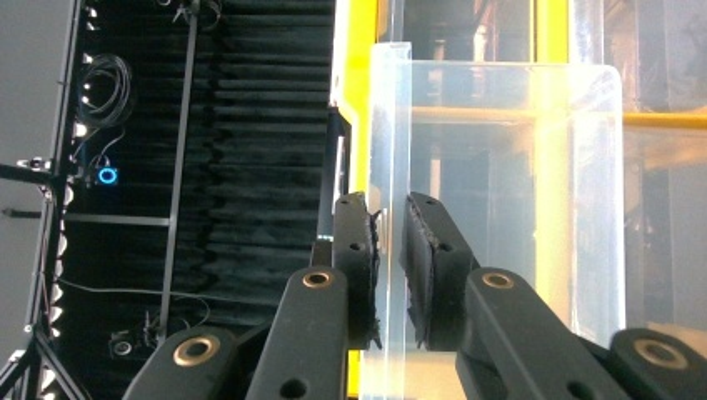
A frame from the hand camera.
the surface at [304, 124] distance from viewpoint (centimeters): 212
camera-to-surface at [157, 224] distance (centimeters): 206
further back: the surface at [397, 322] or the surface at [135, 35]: surface at [135, 35]
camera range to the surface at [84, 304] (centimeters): 204
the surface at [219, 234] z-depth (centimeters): 208
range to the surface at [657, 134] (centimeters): 18
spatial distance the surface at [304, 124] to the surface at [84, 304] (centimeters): 162
